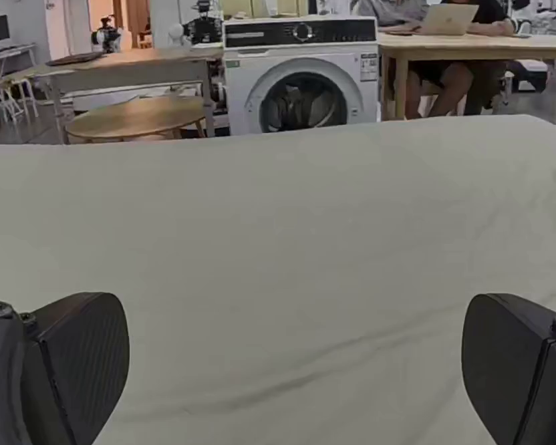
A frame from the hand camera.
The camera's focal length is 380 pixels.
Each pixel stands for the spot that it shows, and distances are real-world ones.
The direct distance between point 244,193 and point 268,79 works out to 81.1 cm.
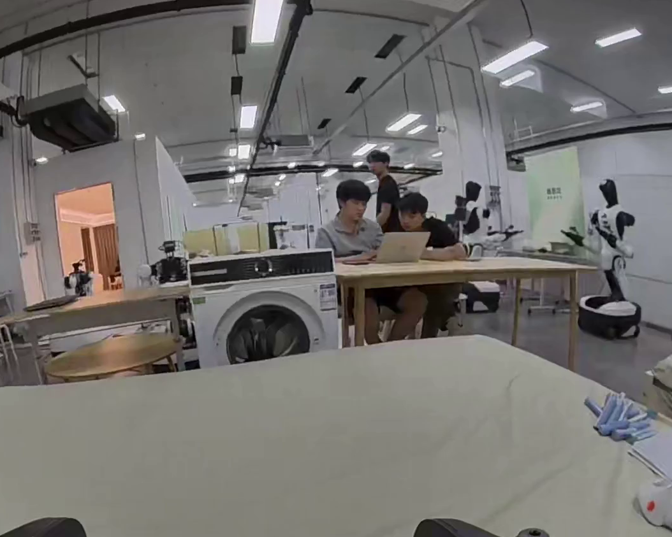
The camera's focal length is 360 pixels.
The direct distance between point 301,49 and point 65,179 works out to 527.8 cm.
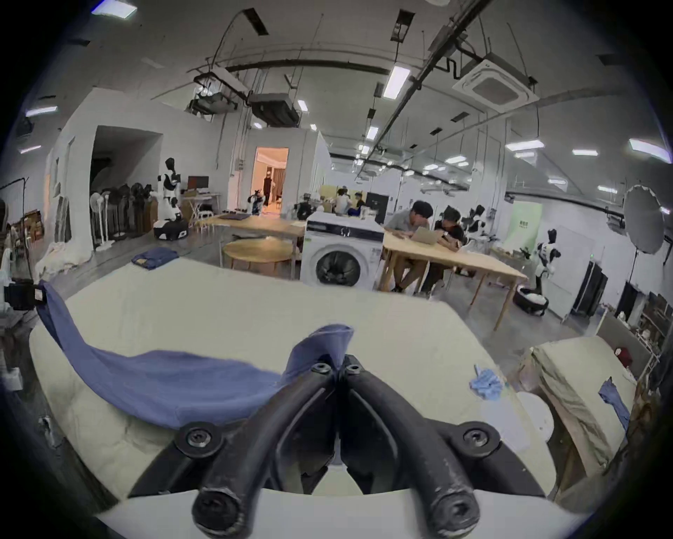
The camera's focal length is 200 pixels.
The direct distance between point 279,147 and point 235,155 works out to 139.2 cm.
